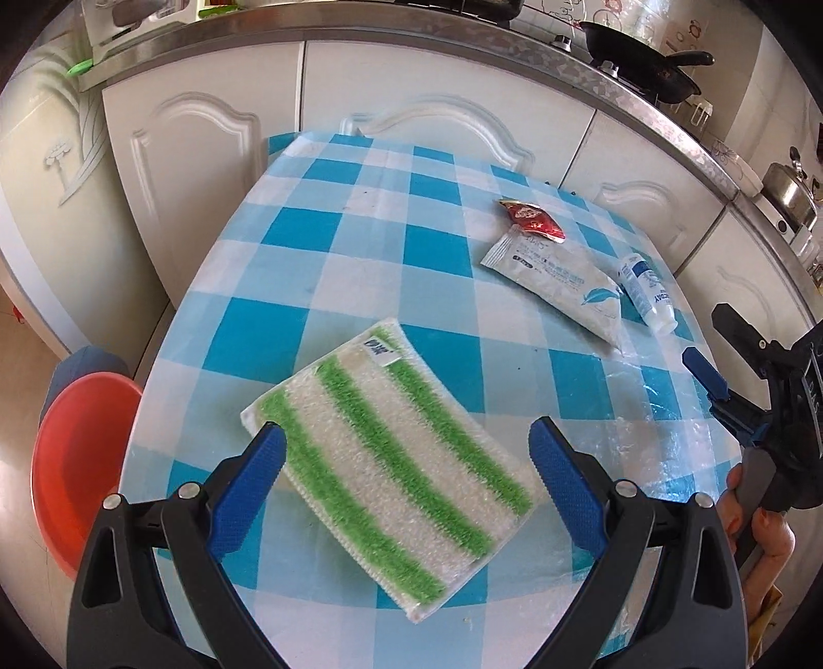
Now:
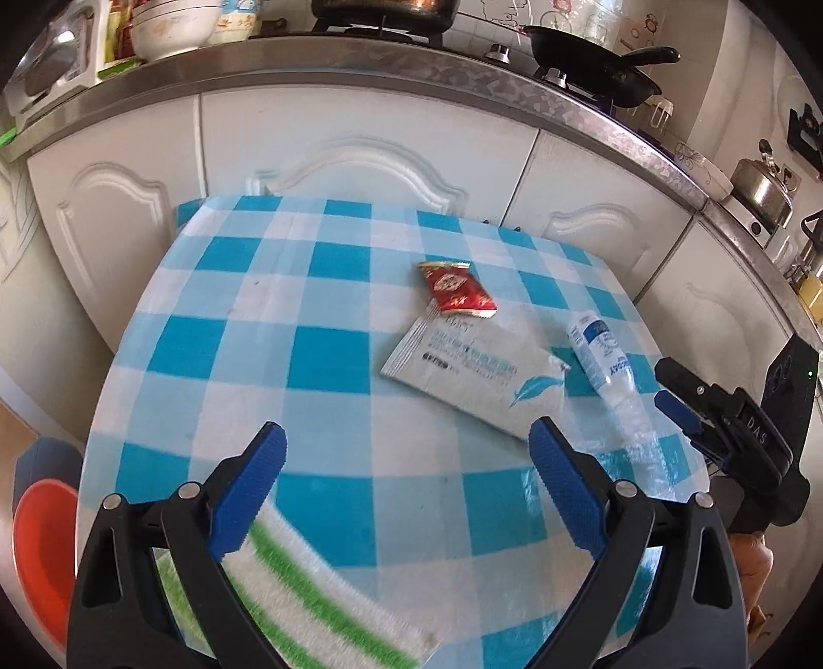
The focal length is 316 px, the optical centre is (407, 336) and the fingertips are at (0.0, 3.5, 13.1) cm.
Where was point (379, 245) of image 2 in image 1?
[464, 183]
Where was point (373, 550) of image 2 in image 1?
[480, 399]
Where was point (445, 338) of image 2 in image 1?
[528, 249]
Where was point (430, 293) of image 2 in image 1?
[511, 221]
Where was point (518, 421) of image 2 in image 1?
[588, 316]
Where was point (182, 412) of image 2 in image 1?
[301, 273]
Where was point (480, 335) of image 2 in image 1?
[554, 253]
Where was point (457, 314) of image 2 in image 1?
[535, 234]
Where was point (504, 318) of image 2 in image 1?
[570, 248]
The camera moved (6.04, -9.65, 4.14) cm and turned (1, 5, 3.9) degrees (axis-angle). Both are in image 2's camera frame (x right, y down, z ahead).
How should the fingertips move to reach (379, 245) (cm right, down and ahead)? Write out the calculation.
Match in image 1: (464, 183)
Lens distortion: too large to triangulate
Depth by eye ≈ 34.2 cm
Right of the camera ≈ -3.1 cm
Down from the camera ≈ -10.2 cm
Offset = (right, down, depth) − fingertips = (-3.1, -10.2, 34.2) − (0.0, 3.5, 13.1) = (-3.1, -13.7, 21.1) cm
Between the fingers? no
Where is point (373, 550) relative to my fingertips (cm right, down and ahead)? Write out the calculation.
Match in image 1: (480, 399)
Lens distortion: too large to triangulate
Depth by eye ≈ 18.0 cm
Right of the camera ≈ -2.3 cm
Down from the camera ≈ 14.7 cm
Offset = (right, down, depth) − fingertips = (-2.3, 14.7, 18.0) − (0.0, 3.5, 13.1) = (-2.3, 11.2, 4.9) cm
Between the fingers? no
